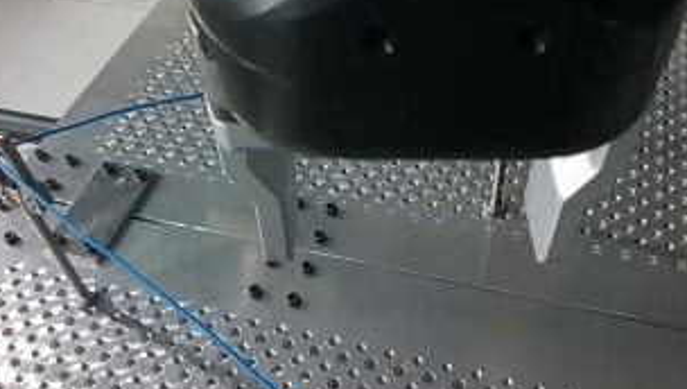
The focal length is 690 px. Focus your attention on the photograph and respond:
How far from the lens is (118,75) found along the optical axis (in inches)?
27.56

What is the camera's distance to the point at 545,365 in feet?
1.488

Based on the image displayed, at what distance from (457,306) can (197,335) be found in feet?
0.609

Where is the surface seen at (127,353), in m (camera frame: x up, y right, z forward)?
(-0.111, -0.150, 0.483)

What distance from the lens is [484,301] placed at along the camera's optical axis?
19.31 inches

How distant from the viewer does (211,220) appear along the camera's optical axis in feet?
1.840

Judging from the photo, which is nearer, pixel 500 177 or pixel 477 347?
pixel 477 347

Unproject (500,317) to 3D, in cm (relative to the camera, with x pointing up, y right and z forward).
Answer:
(-8.7, 11.0, 48.0)

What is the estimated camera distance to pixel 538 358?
0.457m

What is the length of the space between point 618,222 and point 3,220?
19.51 inches

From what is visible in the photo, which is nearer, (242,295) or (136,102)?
(242,295)

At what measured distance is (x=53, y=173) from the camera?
60.9cm

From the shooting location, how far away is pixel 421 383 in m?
0.452

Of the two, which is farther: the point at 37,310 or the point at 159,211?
the point at 159,211

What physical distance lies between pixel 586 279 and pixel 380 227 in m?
0.159

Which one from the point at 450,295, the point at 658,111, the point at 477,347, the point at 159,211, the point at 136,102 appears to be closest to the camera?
the point at 477,347

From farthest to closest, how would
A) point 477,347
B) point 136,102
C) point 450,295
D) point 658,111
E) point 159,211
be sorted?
point 136,102
point 658,111
point 159,211
point 450,295
point 477,347

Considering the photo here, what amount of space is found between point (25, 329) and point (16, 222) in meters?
0.110

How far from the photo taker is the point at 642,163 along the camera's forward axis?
1.869 feet

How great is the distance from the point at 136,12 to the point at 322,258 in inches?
67.20

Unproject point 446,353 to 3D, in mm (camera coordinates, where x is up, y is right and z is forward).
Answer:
(-108, 70, 464)

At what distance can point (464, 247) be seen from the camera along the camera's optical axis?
1.718 feet

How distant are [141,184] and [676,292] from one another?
42.8cm
